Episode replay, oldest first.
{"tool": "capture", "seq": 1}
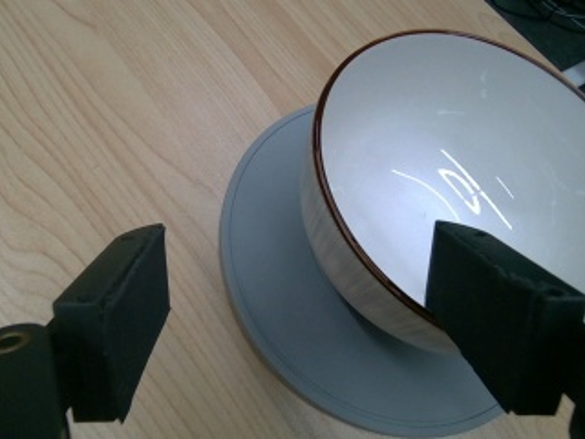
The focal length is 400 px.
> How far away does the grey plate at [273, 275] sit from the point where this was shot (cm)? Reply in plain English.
The grey plate at [273, 275] appears at a camera distance of 16.4 centimetres.
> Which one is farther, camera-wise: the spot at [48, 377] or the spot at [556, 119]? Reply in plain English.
Comparing the spot at [556, 119] and the spot at [48, 377], the more distant object is the spot at [556, 119].
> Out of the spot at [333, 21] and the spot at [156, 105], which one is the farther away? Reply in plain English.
Of the spot at [333, 21] and the spot at [156, 105], the camera is farther from the spot at [333, 21].
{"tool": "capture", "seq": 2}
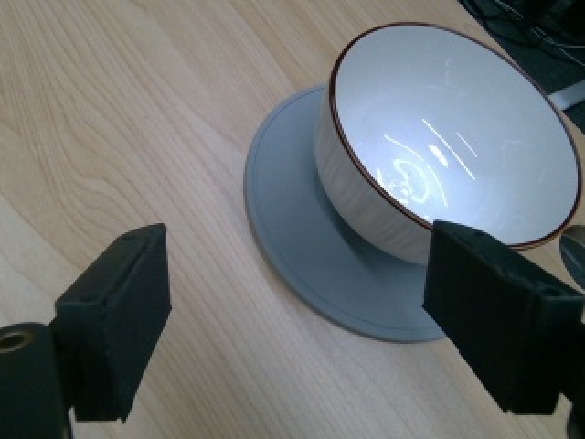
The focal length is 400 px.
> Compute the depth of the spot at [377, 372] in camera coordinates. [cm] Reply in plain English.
The spot at [377, 372] is at a depth of 18.9 centimetres.
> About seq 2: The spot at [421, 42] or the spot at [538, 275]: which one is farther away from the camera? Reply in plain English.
In terms of distance to the camera, between the spot at [421, 42] and the spot at [538, 275] the larger belongs to the spot at [421, 42].
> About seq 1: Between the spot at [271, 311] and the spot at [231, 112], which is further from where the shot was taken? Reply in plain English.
From the camera's viewpoint, the farther of the spot at [231, 112] and the spot at [271, 311] is the spot at [231, 112].
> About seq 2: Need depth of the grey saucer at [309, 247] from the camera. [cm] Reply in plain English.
Looking through the camera, the grey saucer at [309, 247] is about 20.0 centimetres away.
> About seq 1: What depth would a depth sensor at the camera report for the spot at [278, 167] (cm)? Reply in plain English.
The scene depth at the spot at [278, 167] is 18.6 centimetres.
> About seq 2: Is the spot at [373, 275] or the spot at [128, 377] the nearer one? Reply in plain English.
Looking at the spot at [373, 275] and the spot at [128, 377], what sits nearer the lens is the spot at [128, 377].
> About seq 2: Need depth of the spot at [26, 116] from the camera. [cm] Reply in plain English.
Seen from the camera, the spot at [26, 116] lies at a depth of 18.9 centimetres.
